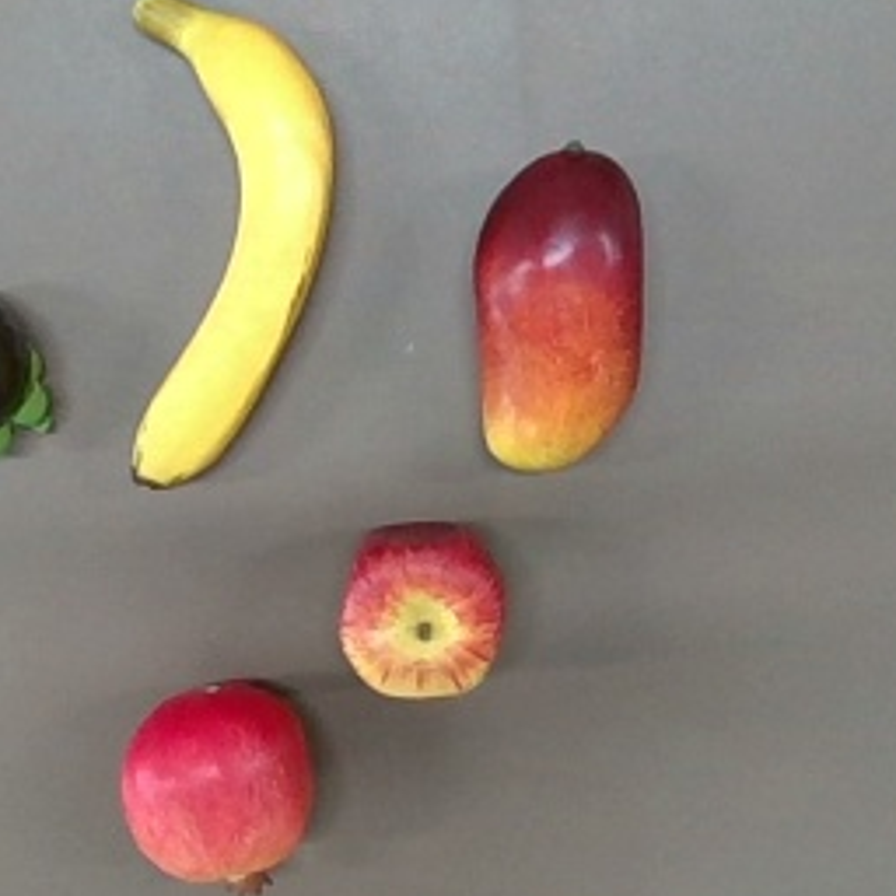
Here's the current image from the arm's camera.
[request] 50 mm wide hole, the uniformly red fruit near (x=222, y=785) pass or not
(Y/N)
[reply] N
[request] How far is the red apple near (x=425, y=603) away from the banana near (x=267, y=103) in mm?
[reply] 196 mm
[request] Would the red apple near (x=425, y=603) make it through a 110 mm-wide passage? (Y/N)
[reply] Y
